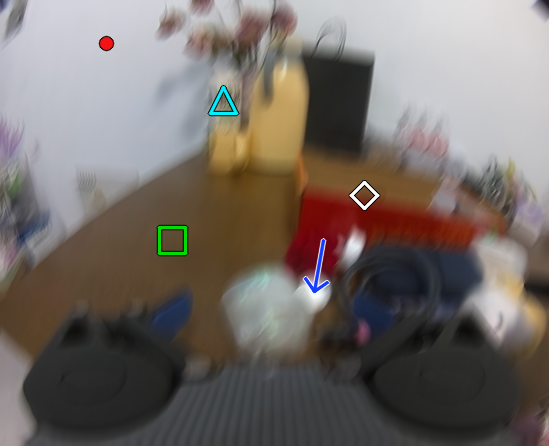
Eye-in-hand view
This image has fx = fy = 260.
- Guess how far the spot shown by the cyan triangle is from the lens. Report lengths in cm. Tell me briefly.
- Looks like 60.2 centimetres.
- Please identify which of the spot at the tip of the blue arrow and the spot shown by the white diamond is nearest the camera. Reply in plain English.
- Closer: the spot at the tip of the blue arrow
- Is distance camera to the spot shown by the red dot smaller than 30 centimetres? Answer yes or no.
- no
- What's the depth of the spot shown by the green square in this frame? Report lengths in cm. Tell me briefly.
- About 29.6 centimetres.
